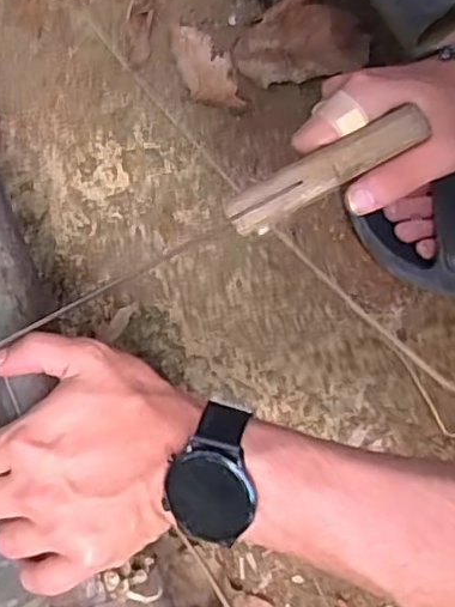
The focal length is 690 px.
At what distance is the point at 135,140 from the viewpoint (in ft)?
1.82

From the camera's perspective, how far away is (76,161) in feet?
1.79

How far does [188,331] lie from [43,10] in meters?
0.30

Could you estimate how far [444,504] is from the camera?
1.097 ft

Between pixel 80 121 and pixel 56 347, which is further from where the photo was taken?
pixel 80 121

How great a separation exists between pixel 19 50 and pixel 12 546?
38.4 cm

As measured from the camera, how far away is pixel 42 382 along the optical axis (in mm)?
376

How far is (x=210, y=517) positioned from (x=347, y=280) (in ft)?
0.91

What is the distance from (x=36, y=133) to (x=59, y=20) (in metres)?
0.11

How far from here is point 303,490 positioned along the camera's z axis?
0.35 metres

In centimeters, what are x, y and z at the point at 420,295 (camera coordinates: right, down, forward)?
(14.8, -1.2, 58.7)

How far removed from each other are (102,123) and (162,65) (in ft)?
0.24

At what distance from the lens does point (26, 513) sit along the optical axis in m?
0.35

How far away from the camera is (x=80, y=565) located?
352 mm

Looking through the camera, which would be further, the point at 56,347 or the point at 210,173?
the point at 210,173

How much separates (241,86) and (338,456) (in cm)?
34.2

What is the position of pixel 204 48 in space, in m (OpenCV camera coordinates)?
(-0.019, -0.222, 0.574)

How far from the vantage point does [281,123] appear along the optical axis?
60.0cm

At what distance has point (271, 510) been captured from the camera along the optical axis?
354 millimetres

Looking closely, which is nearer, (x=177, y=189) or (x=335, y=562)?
(x=335, y=562)

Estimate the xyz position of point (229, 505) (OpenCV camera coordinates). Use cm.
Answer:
(-0.2, 9.1, 35.3)
